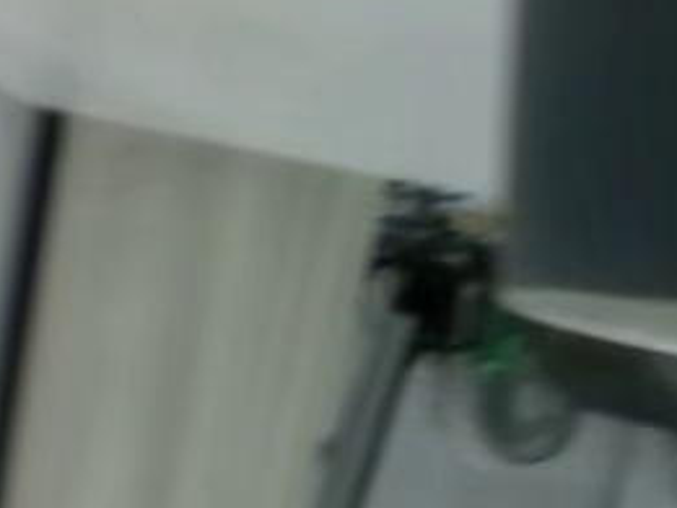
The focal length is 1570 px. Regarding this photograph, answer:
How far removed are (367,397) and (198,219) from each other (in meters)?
0.990

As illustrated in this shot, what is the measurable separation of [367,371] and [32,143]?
1.006 meters

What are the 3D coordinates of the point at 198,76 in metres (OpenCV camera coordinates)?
(-0.052, -0.065, 0.596)

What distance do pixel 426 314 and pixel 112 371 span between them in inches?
41.42

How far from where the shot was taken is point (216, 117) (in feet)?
2.285

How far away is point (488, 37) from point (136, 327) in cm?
44.2

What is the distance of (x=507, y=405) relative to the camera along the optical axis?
99.72 inches

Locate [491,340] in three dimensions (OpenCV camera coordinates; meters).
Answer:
(0.180, 0.102, 1.850)

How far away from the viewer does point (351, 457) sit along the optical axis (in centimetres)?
179.6

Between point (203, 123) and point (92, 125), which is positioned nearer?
point (203, 123)

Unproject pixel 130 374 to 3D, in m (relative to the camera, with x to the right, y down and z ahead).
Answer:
(-0.110, 0.064, 0.840)

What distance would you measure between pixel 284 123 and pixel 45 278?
0.243 metres

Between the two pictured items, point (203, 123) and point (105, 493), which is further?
point (105, 493)

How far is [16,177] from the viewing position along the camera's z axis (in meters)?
0.828

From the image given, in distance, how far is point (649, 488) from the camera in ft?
9.155

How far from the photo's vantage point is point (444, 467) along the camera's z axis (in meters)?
2.849

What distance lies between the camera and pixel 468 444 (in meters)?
2.575

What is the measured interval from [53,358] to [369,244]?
189mm

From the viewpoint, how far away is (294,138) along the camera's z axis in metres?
0.709

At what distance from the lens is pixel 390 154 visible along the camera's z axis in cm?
68.8
